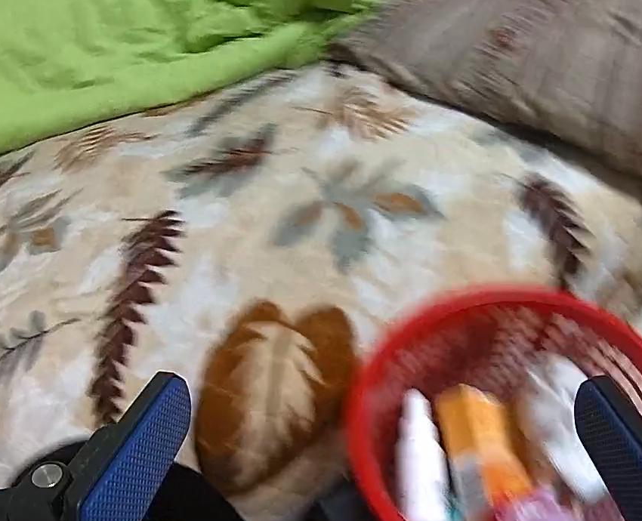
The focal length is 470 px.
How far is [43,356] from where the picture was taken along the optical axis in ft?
0.959

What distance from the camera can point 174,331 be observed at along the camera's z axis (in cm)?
30.9

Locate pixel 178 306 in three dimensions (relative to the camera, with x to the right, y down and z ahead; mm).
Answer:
(-104, 34, 325)

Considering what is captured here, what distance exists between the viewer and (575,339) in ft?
0.957

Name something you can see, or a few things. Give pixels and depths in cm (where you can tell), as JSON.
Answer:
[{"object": "orange box", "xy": [486, 451], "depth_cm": 27.0}, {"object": "red mesh basket", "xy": [392, 364]}, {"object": "crumpled green blanket", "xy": [37, 39], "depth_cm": 62.8}, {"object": "white bottle", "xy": [422, 466], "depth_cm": 27.1}, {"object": "beige patterned pillow", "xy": [558, 54], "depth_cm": 45.1}]

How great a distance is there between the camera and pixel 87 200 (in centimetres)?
45.3

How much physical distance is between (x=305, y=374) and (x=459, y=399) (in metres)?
0.106

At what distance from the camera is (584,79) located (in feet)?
1.358

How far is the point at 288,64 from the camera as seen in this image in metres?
0.733

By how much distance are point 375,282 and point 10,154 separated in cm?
61.2

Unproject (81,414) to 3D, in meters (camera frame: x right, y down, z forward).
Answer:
(-0.159, 0.100, 0.263)

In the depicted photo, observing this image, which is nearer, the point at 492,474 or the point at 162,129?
the point at 492,474

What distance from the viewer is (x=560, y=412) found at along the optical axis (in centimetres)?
25.2

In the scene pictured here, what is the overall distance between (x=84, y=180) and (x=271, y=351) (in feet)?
1.125

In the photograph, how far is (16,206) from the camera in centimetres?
46.1

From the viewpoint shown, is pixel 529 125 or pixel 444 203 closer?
pixel 444 203

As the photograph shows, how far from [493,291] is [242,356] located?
174 mm

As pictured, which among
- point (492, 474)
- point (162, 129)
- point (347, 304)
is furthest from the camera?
point (162, 129)
